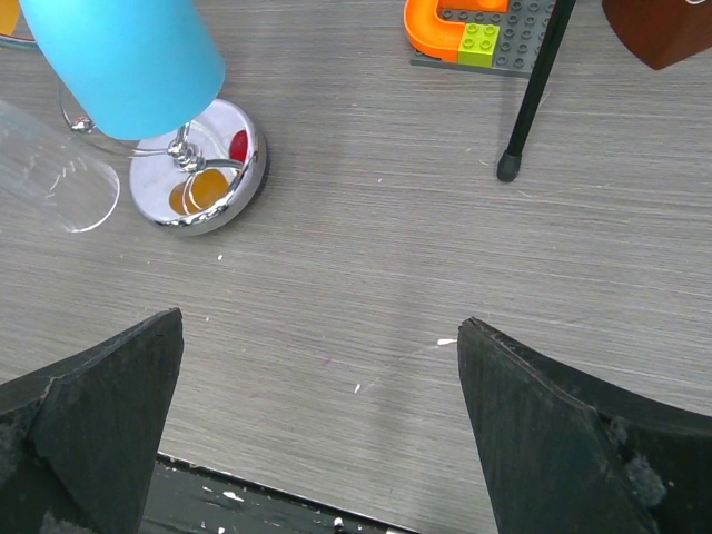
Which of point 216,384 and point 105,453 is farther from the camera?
point 216,384

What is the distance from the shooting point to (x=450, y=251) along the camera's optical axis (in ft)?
1.424

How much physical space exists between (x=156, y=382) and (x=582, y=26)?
0.513 meters

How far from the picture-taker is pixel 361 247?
0.450 m

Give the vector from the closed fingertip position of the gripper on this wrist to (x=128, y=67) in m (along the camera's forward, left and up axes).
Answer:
(0.079, 0.099, 0.115)

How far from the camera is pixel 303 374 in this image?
426 mm

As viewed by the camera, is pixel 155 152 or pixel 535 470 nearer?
pixel 535 470

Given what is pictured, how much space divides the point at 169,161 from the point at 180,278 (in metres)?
0.116

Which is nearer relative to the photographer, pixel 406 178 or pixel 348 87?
pixel 406 178

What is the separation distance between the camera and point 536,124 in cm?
45.4

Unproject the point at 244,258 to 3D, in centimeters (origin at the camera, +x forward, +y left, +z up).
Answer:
(46.8, 11.0, 0.8)

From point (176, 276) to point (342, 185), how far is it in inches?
7.50

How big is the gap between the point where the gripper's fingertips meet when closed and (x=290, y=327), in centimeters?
29.8

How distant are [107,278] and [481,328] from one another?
46.5 centimetres

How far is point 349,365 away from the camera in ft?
1.381

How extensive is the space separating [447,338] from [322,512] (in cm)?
17.7

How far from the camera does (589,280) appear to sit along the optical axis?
16.00 inches

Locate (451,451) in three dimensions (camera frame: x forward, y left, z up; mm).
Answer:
(388, -75, -147)

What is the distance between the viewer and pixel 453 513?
37.5 cm

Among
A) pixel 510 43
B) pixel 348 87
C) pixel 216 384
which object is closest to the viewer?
pixel 216 384

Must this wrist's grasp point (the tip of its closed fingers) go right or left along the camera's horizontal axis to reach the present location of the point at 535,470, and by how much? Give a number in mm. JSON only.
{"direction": "right", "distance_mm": 48}

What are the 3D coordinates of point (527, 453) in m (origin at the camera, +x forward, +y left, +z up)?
(0.100, -0.035, -0.038)

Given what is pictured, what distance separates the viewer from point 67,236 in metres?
0.515

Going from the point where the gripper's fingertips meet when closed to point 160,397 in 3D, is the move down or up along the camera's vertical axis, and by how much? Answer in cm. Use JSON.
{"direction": "down", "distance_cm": 1.9}

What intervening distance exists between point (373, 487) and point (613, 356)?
0.217 metres

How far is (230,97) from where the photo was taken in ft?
1.732

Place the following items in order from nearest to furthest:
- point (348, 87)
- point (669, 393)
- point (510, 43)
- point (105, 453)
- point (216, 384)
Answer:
point (105, 453)
point (669, 393)
point (216, 384)
point (510, 43)
point (348, 87)
